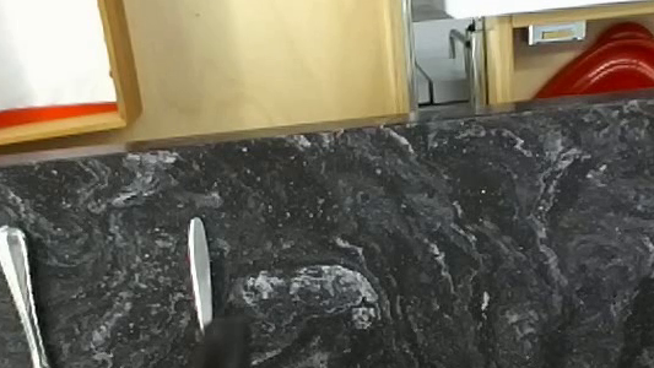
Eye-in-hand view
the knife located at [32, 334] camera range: 0.61 m
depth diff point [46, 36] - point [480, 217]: 0.10 m
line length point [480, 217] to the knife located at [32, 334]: 0.32 m
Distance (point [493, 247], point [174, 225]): 0.22 m
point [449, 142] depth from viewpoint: 0.59 m
